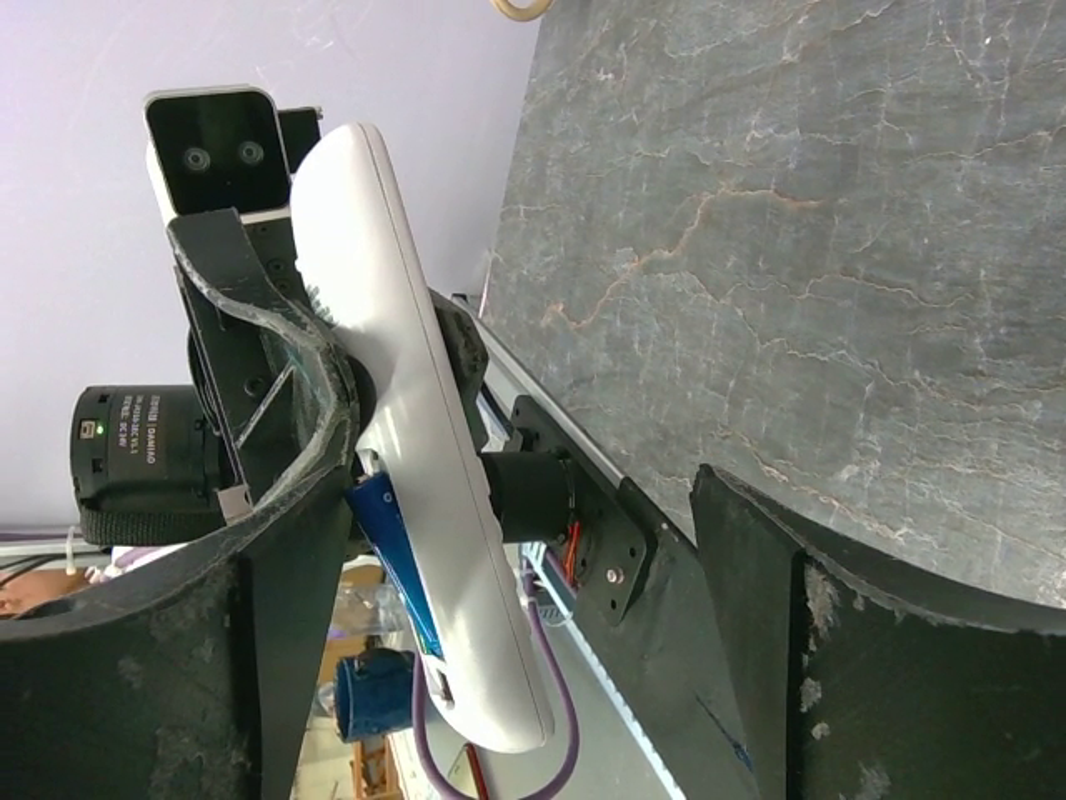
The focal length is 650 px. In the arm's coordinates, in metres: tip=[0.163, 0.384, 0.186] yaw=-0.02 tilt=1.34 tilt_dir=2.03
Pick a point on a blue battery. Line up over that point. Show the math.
Blue battery: at (372, 499)
Where the gripper would land: (966, 483)
Error right in the picture ≈ -0.006 m
Error up in the picture ≈ -0.004 m
Picture right, in the arm's axes = (cos(yaw), sin(yaw)) = (cos(-0.02), sin(-0.02)) = (1.000, -0.020)
Picture up, in the arm's axes = (-sin(yaw), cos(yaw)) = (0.020, 1.000)
Move = error right × picture right + error up × picture up = -0.006 × (1.000, -0.020) + (-0.004) × (0.020, 1.000) = (-0.006, -0.004) m
Target = tip + move = (0.163, 0.384) + (-0.006, -0.004) = (0.157, 0.380) m
Length of the move = √((-0.006)² + (-0.004)²) = 0.007 m
Already lined up (within 0.02 m)? 0.007 < 0.02, so yes
